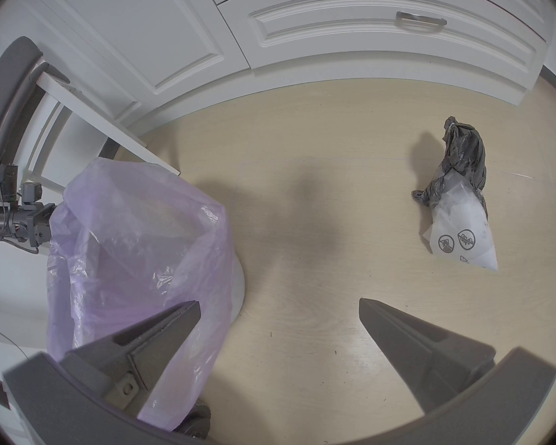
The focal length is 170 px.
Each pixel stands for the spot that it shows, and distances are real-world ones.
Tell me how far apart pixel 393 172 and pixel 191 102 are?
629mm

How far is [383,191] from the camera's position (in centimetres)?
25.3

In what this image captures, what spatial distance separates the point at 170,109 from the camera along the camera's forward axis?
0.504 meters

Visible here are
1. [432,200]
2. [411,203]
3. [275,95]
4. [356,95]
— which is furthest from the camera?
[275,95]

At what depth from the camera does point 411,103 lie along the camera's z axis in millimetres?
274

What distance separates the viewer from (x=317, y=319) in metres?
0.234

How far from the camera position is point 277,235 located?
0.294m

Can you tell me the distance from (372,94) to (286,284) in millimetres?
444

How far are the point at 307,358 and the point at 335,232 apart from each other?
19.9 centimetres

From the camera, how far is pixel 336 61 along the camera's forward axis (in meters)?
0.301

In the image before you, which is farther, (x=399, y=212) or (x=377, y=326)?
(x=399, y=212)

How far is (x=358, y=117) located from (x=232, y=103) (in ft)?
1.219

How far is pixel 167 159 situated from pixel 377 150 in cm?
58.5

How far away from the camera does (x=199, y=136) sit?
458 millimetres

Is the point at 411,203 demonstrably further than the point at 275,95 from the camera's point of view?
No

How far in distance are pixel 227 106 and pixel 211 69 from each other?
0.405ft

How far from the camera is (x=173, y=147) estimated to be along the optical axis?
1.626 ft

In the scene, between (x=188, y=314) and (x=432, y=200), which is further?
(x=432, y=200)

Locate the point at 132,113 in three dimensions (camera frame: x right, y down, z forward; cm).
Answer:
(-59.8, -44.2, 49.2)

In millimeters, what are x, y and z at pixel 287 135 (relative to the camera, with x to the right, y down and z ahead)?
(21, -186, 348)

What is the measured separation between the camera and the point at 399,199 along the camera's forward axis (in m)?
0.241

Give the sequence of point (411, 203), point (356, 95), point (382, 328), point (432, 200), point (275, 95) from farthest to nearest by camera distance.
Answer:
point (275, 95)
point (356, 95)
point (411, 203)
point (432, 200)
point (382, 328)

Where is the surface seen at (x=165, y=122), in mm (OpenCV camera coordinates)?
(-471, -415, 577)
